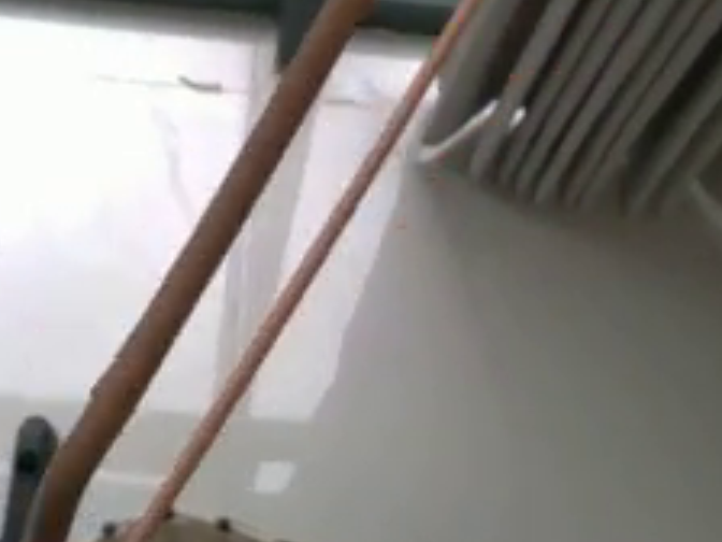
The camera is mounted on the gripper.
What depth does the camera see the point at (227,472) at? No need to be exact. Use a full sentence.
The point at (227,472) appears at a camera distance of 1088mm.
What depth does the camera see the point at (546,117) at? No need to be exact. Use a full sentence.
The point at (546,117) appears at a camera distance of 1175mm.
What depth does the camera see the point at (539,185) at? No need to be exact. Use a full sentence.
The point at (539,185) appears at a camera distance of 1257mm.
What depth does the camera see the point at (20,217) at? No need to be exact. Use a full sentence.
The point at (20,217) appears at a camera distance of 1126mm.
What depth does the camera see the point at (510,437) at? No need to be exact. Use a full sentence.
The point at (510,437) appears at a camera distance of 1170mm.
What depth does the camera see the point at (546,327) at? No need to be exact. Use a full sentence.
The point at (546,327) appears at a camera distance of 1224mm.
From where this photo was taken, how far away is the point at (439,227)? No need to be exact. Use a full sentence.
The distance between the lens and the point at (439,227) is 1238mm.
